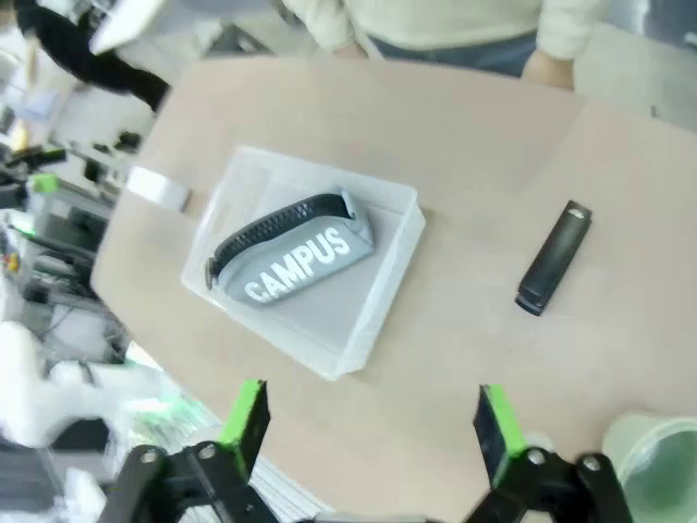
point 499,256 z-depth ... 40.7 centimeters
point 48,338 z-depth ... 185.9 centimeters
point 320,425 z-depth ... 46.5 centimeters
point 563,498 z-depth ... 8.1 centimeters
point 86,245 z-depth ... 221.0 centimeters
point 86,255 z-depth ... 199.7 centimeters
